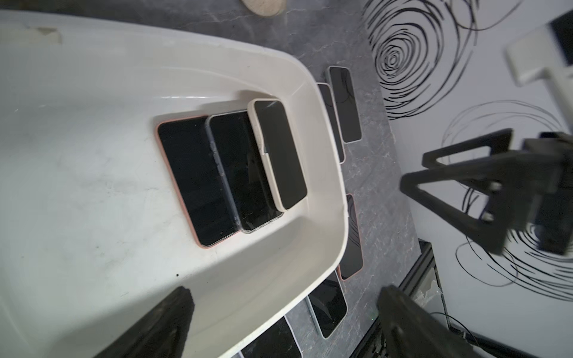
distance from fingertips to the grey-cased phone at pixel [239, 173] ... 19.0 cm
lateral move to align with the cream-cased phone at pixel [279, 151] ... 0.7 cm left
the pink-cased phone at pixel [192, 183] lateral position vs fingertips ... 11.0 cm left
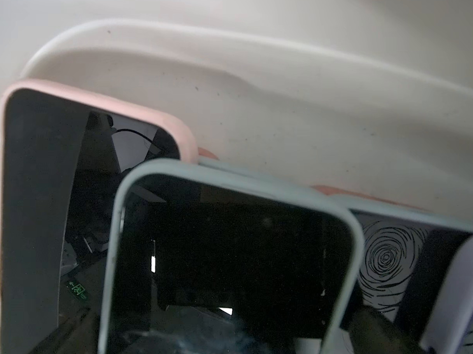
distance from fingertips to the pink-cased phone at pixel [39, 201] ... 8.3 cm
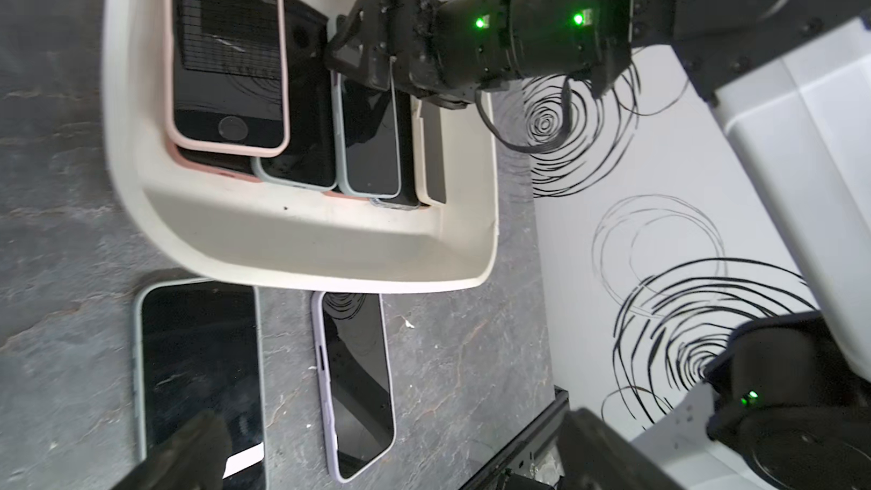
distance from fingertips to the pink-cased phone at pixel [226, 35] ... 25.0 cm
